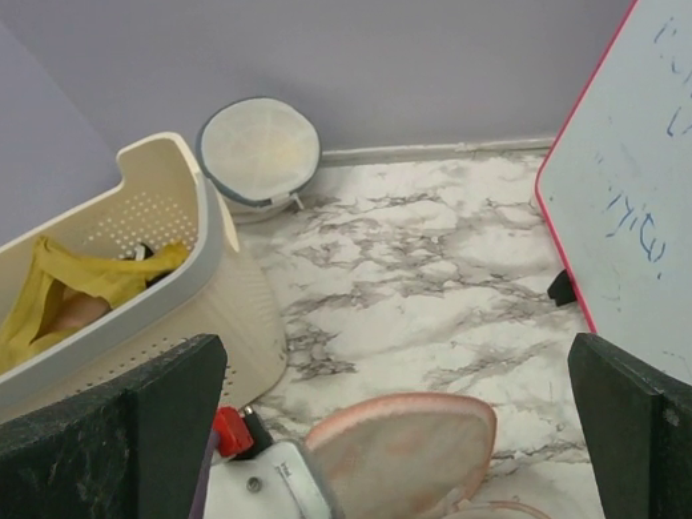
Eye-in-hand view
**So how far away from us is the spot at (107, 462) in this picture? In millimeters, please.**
98

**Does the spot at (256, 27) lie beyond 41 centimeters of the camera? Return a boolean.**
true

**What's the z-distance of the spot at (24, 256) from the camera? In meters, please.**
0.701

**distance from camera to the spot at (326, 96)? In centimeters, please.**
80.5

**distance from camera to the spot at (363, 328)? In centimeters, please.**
62.8

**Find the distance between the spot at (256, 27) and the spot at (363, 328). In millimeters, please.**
413

